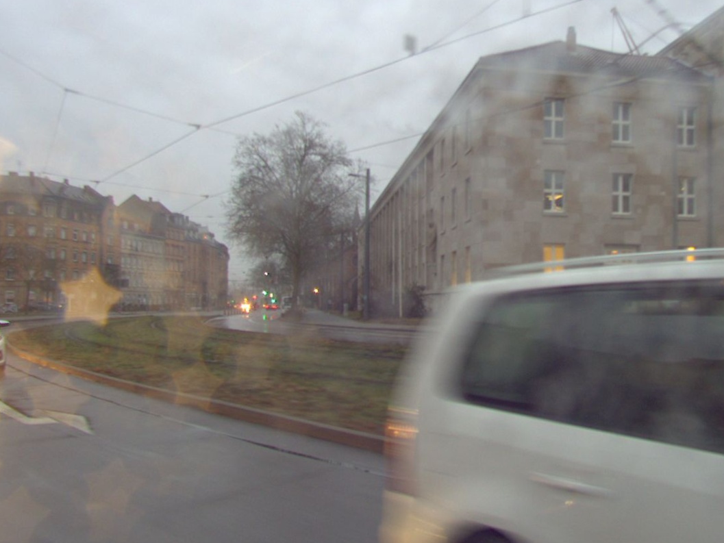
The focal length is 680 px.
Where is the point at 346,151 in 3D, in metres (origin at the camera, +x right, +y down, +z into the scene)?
(-1.20, -9.62, 57.18)

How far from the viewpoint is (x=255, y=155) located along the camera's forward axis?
61166 millimetres

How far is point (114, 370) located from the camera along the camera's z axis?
14.5 meters

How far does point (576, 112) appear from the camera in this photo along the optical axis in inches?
91.2

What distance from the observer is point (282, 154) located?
193ft

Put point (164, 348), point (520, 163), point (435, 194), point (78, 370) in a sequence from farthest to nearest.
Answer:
1. point (435, 194)
2. point (520, 163)
3. point (164, 348)
4. point (78, 370)

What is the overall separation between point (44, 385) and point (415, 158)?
41.1 meters

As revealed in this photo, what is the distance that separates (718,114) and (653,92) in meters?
0.23

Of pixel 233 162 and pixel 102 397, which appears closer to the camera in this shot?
pixel 102 397

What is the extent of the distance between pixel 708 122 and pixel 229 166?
56.8 meters

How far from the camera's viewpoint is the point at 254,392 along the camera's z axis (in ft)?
33.8

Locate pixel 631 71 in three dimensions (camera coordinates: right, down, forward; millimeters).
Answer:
(926, -667, 2269)

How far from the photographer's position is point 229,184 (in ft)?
199

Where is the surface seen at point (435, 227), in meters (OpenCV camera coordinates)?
(4.81, -2.77, 44.24)

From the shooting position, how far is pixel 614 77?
212 centimetres

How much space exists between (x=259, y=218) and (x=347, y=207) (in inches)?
326

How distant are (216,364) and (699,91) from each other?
14.3 metres

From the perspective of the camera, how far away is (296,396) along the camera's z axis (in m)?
9.85

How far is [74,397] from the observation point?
11.2 metres

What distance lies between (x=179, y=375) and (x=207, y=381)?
1.27 m

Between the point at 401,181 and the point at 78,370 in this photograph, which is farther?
the point at 401,181

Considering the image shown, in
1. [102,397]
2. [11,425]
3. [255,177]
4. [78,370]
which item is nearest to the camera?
[11,425]

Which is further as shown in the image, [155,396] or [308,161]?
[308,161]
